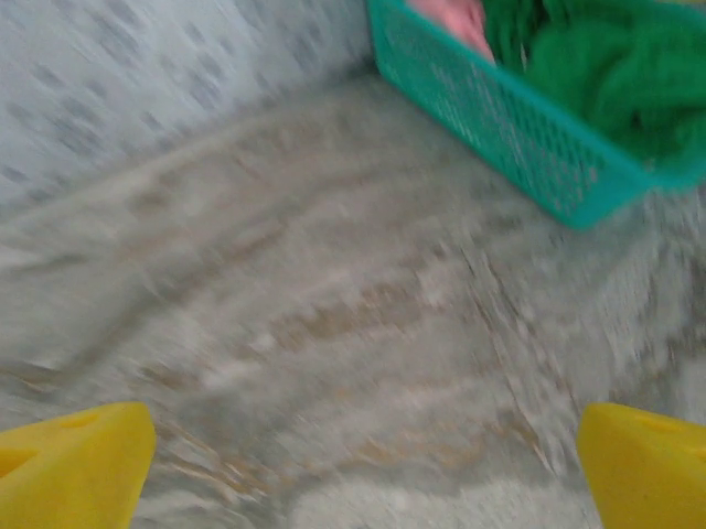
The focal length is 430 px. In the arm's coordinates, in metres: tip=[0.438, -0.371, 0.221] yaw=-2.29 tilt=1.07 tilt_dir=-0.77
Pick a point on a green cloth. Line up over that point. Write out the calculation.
Green cloth: at (623, 68)
Spot straight below the gripper: (330, 516)
Error right in the image: about 0.214 m
Error up in the image: about 0.299 m
Image right, in the arm's axes = (cos(yaw), sin(yaw)) = (cos(-2.29), sin(-2.29)) = (-0.659, -0.752)
Image up, in the arm's axes = (-sin(yaw), cos(yaw)) = (0.752, -0.659)
Move = error right * image right + error up * image up = 0.214 * (-0.659, -0.752) + 0.299 * (0.752, -0.659) = (0.084, -0.358) m
Target = tip + move = (0.438, -0.371) + (0.084, -0.358) = (0.522, -0.729) m
Distance to move = sqrt(0.084^2 + (-0.358)^2) = 0.368 m
Lined up to begin with (within 0.02 m)? 0.368 >= 0.02, so no
